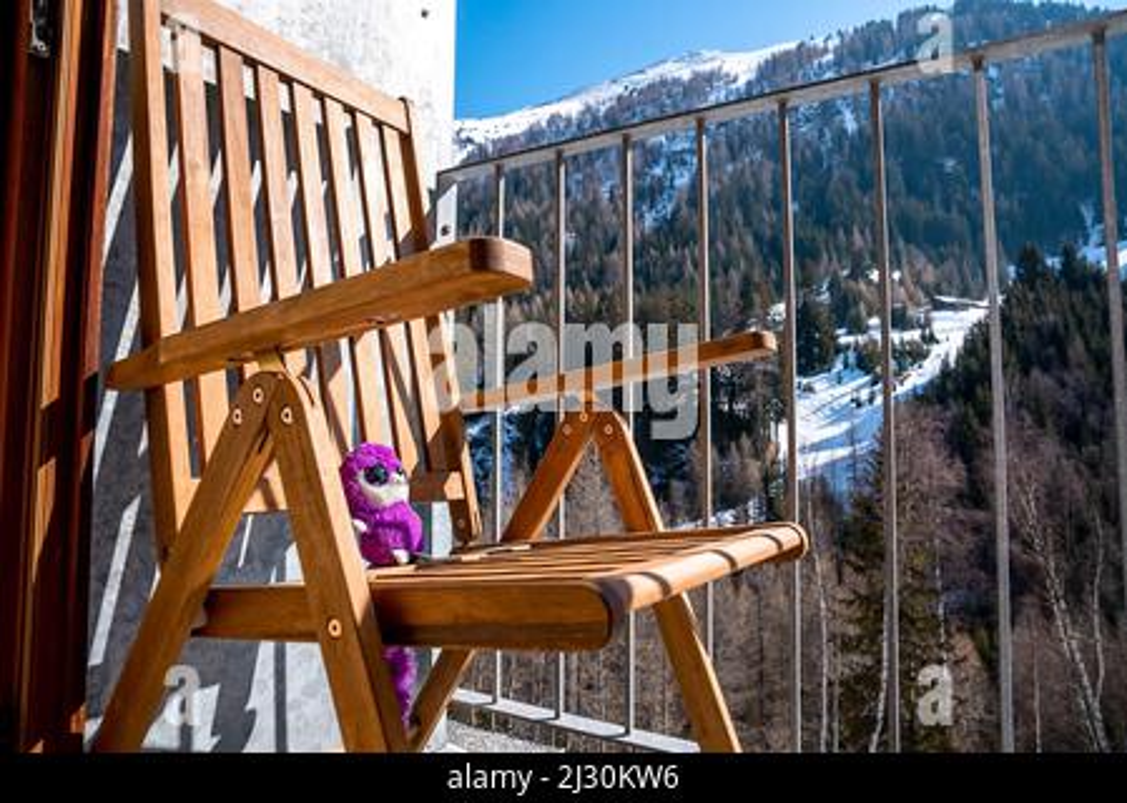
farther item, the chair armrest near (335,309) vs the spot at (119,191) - The spot at (119,191).
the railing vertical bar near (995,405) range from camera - 1.65 m.
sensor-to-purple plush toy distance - 1.45 m.
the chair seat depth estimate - 1.01 m.
